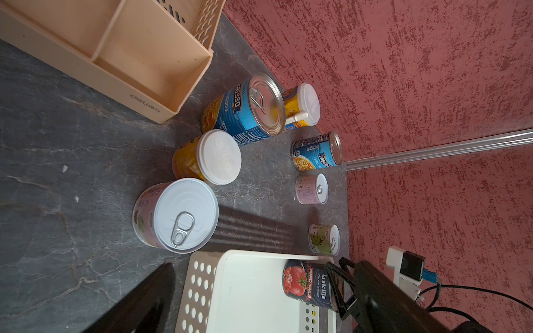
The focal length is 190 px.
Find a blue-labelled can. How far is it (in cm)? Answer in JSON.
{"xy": [317, 153], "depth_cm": 47.2}
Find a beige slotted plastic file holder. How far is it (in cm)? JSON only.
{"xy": [134, 47], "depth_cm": 22.1}
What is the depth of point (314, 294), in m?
0.357
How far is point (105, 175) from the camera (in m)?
0.203
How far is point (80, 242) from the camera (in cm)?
18.0
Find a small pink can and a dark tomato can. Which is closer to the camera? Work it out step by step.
Small pink can: pixel (311, 185), depth ≈ 48.4 cm
Dark tomato can: pixel (306, 281), depth ≈ 37.6 cm
Compare the depths: 37.6 < 48.4
Closer: dark tomato can
